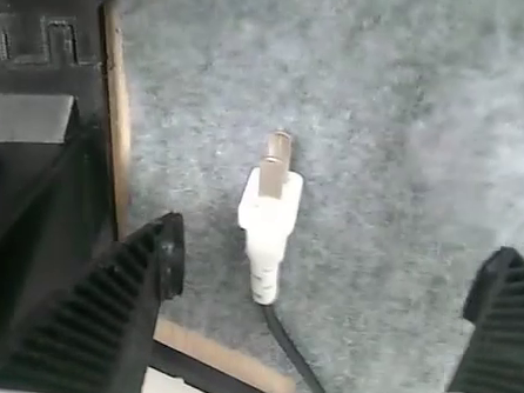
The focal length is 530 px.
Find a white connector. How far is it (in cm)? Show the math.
Location: (269, 206)
Opposite edges: (251, 276), (287, 134)
Apparent span = sqrt((287 - 251)^2 + (276 - 134)^2) = 146 px
Actual span: about 4.3 cm
Depth = focal length * actual span / apparent span = 530 * 4.3 / 146 = 15.6 cm
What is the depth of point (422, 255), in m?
0.161
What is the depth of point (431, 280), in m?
0.164
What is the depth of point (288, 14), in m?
0.137
